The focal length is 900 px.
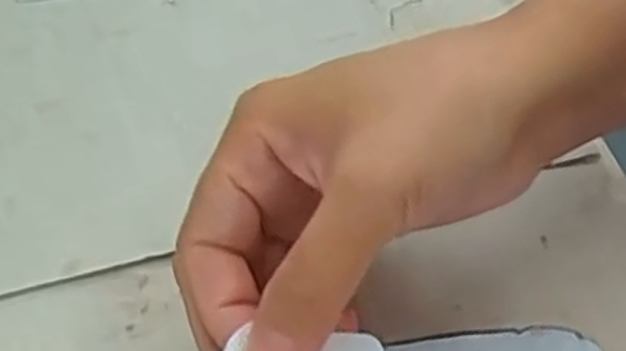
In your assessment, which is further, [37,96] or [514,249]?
[37,96]

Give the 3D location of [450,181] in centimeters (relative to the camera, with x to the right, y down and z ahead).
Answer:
(3.5, 0.1, 22.8)

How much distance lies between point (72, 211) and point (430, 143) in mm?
148

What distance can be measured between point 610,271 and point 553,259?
0.061 ft

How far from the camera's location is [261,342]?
227mm

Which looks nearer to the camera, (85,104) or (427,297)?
(427,297)

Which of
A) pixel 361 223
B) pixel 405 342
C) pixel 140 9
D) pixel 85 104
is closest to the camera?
pixel 361 223

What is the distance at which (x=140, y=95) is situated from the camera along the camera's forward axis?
1.182ft

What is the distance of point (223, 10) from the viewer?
395 mm

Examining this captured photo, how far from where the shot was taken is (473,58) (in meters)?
0.238

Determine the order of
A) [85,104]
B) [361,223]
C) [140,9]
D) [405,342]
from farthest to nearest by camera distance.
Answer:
[140,9] → [85,104] → [405,342] → [361,223]

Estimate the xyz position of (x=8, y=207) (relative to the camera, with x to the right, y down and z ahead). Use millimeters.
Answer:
(-108, 11, 326)

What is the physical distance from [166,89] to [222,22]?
0.144 ft

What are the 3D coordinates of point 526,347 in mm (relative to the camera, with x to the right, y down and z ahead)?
(65, 53, 274)

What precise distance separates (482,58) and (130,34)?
193 mm

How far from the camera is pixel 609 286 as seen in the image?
29.0cm

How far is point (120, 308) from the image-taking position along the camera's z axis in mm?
296

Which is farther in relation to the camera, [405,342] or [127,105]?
[127,105]

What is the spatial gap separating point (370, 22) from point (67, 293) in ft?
0.556

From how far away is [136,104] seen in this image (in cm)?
35.6

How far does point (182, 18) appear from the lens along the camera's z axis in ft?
1.290

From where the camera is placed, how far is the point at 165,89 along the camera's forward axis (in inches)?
14.35

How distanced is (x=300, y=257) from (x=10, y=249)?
0.443 ft
